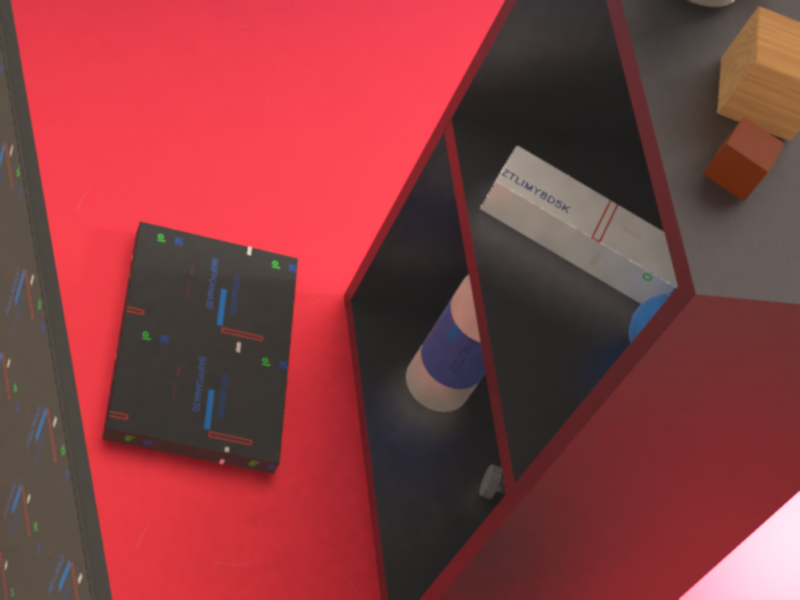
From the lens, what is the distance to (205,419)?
1.40 metres

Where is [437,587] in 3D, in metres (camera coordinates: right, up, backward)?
(0.028, -0.217, -1.270)

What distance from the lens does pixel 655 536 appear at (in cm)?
121.6

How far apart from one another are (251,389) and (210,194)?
222 mm

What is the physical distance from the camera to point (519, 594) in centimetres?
127.7

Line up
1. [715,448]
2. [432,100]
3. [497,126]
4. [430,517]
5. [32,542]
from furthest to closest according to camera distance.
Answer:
[432,100]
[430,517]
[497,126]
[715,448]
[32,542]

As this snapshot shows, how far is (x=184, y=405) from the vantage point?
1404 mm

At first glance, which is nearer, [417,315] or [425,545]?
[425,545]

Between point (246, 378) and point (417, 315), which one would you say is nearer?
point (246, 378)

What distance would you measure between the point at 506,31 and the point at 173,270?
0.40m

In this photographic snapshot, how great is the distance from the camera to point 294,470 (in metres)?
1.43

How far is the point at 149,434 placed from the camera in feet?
4.52

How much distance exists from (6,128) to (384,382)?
0.58 m

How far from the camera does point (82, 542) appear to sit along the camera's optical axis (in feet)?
2.75

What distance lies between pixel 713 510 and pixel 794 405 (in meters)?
0.15

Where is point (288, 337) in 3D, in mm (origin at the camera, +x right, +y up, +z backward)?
(-98, -33, -1477)

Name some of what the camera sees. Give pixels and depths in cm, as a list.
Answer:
- block (763, 74): 99.9 cm

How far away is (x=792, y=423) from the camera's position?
1.09m
